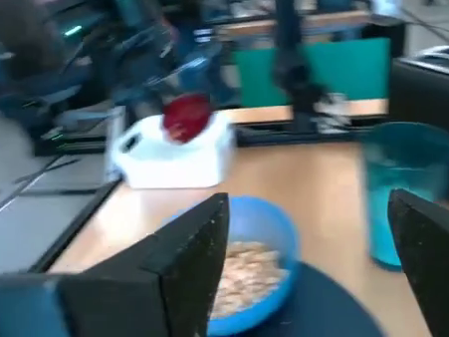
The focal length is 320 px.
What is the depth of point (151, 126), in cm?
64.9
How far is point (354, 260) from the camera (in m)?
0.40
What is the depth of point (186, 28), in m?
0.46
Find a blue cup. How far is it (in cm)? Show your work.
Pixel: (411, 152)
Edges: (370, 253), (420, 124)
Span in the image = √((420 − 370)² + (253 − 124)²) = 138 px
Actual span ≈ 16.1 cm
Depth = focal length × actual span ÷ span in the image = 320 × 16.1 ÷ 138 = 37.3 cm
